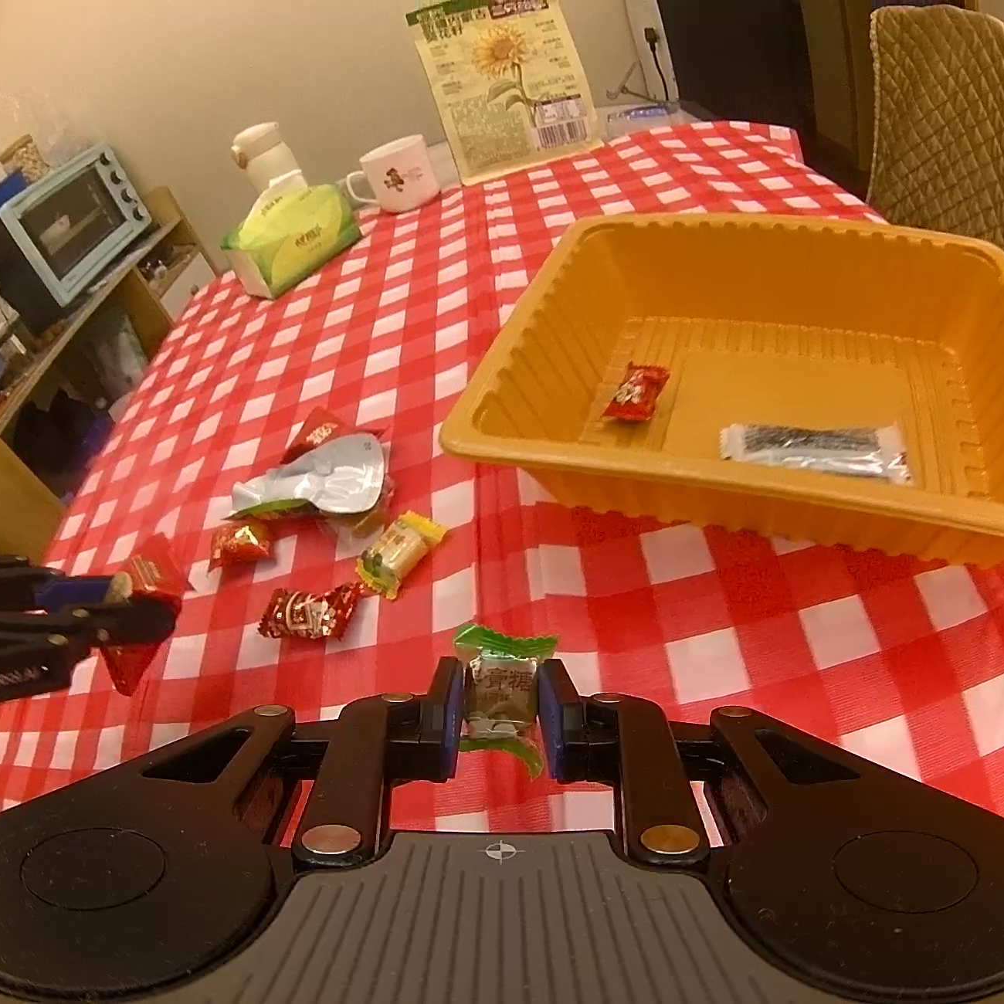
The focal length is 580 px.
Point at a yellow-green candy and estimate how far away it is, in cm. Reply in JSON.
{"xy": [398, 553], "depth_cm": 27.3}
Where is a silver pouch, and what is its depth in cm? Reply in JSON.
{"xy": [317, 483], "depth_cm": 30.4}
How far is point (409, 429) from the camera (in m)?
0.346
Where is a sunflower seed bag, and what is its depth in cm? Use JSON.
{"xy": [510, 86], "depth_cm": 55.6}
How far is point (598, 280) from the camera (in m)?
0.325
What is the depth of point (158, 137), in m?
1.010
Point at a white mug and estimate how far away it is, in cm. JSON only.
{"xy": [398, 174], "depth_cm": 58.0}
